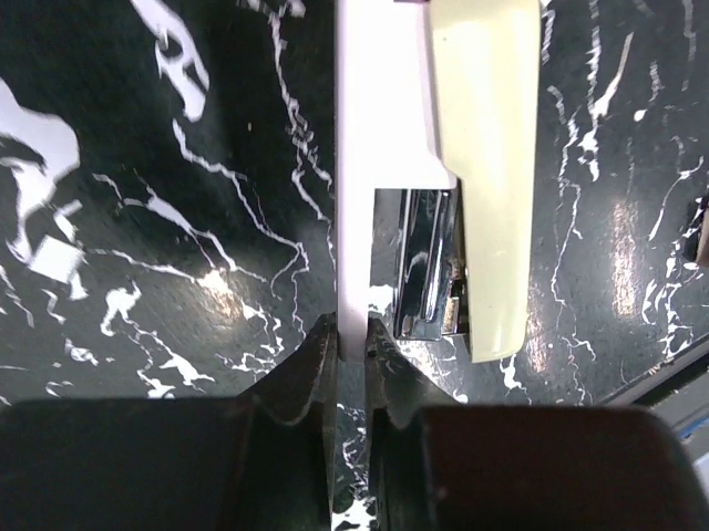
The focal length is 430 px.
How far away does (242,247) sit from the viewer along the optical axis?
16.7 centimetres

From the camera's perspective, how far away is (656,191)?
0.23m

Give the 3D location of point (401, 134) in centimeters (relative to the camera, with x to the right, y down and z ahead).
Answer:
(0.9, -2.7, 8.7)

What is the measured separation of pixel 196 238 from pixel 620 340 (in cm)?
27.1

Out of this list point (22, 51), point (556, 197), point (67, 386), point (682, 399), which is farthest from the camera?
point (682, 399)

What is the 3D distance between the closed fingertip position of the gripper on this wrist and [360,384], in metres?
0.08

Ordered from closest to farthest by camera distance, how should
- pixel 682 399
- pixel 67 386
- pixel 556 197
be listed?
1. pixel 67 386
2. pixel 556 197
3. pixel 682 399

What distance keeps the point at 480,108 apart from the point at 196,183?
0.10 metres

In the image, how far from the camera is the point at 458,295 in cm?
11.5

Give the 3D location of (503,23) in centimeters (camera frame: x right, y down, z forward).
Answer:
(2.8, -4.6, 8.0)

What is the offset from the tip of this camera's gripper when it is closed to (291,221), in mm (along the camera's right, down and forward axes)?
(-23, -38, 20)

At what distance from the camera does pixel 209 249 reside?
0.16 metres

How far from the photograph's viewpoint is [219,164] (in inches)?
5.96

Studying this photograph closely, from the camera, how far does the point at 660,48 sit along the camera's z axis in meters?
0.20

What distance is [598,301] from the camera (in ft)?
0.85

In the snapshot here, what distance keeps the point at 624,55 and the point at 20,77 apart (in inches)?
9.07

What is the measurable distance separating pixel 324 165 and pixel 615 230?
0.17 metres

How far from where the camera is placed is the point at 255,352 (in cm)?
18.9

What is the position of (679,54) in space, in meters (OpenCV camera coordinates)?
(0.152, -0.101, 0.201)

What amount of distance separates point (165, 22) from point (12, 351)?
0.411 feet

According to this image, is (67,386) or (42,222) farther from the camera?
(67,386)

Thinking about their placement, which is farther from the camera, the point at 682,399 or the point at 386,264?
the point at 682,399

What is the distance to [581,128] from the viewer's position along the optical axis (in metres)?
0.20

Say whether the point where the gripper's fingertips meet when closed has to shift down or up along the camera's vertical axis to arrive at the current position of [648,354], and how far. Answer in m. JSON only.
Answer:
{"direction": "down", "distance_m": 0.041}

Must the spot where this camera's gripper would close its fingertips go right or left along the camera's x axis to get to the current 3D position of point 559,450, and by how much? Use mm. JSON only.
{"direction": "right", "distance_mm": 17}

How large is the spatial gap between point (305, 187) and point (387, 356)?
0.280ft

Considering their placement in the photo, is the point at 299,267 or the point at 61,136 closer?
the point at 61,136
